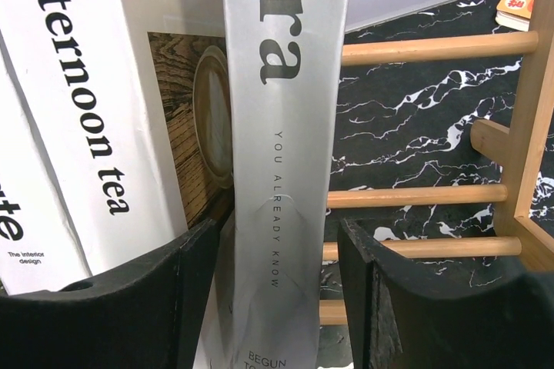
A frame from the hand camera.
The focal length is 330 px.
- Find: distance between gripper tips and the white book at 15,209. In inches, please. A rough figure will do. Number only.
= 4
